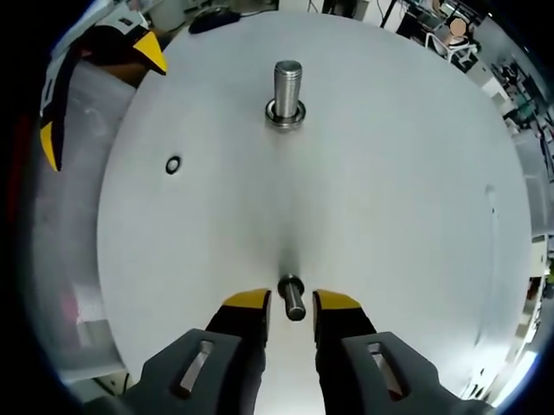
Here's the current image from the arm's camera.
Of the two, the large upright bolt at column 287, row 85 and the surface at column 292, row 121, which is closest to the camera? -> The large upright bolt at column 287, row 85
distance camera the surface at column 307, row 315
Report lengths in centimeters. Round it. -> Approximately 13 centimeters
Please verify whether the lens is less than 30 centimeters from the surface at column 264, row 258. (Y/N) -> Y
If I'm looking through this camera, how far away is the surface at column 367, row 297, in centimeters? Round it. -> Approximately 13 centimeters
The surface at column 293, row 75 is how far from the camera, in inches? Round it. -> Approximately 4 inches
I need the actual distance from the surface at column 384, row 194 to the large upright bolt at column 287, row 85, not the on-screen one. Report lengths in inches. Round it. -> Approximately 5 inches
